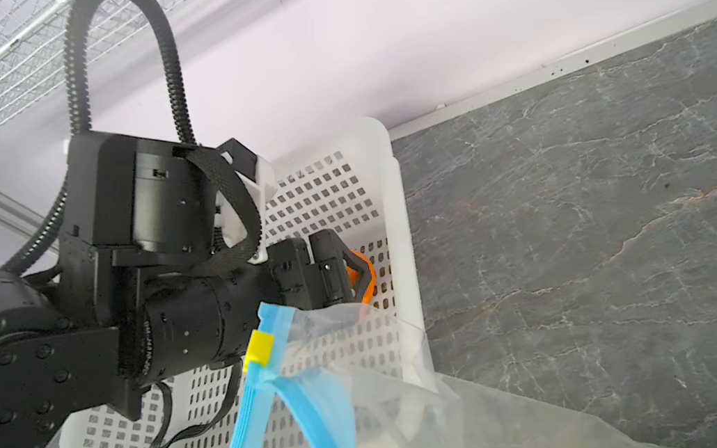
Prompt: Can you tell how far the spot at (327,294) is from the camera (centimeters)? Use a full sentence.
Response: Relative to the camera, the spot at (327,294) sits at a depth of 31.2 centimeters.

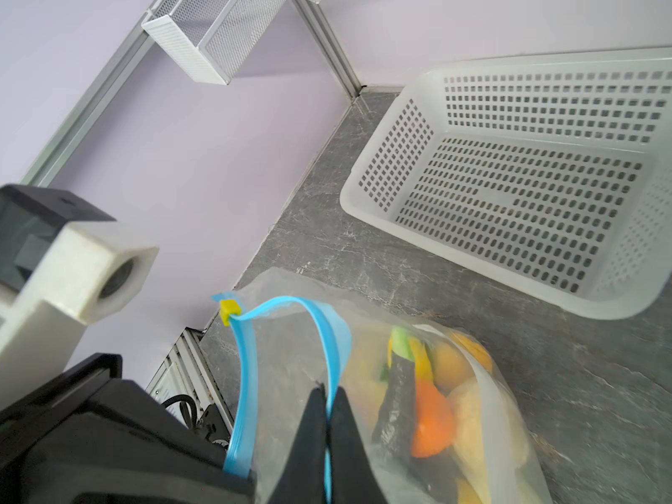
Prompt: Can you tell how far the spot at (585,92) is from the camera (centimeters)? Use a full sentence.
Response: Relative to the camera, the spot at (585,92) sits at a depth of 33.9 centimeters.

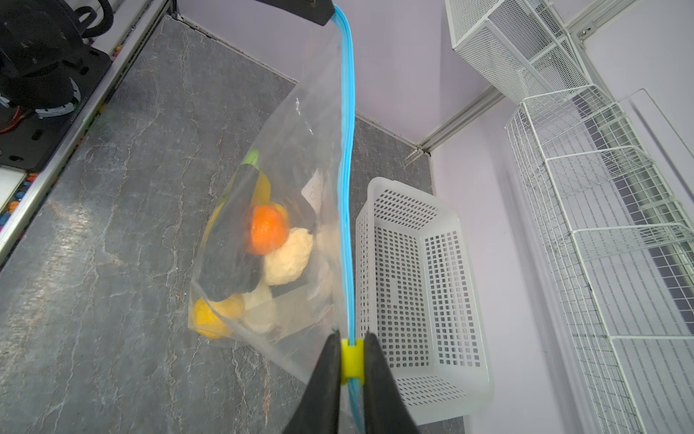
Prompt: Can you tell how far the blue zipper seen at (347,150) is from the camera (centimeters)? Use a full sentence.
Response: Relative to the camera, the blue zipper seen at (347,150) sits at a depth of 10.0 centimeters.

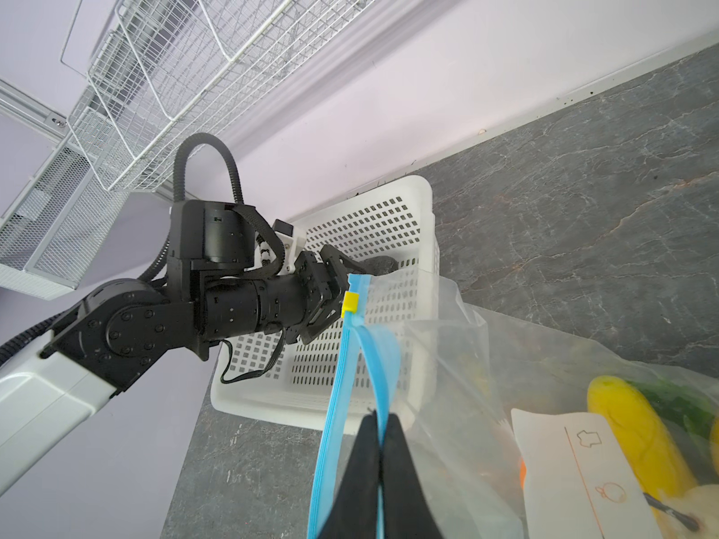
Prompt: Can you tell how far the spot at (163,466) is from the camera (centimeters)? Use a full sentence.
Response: Relative to the camera, the spot at (163,466) sits at a depth of 64.3 centimeters.

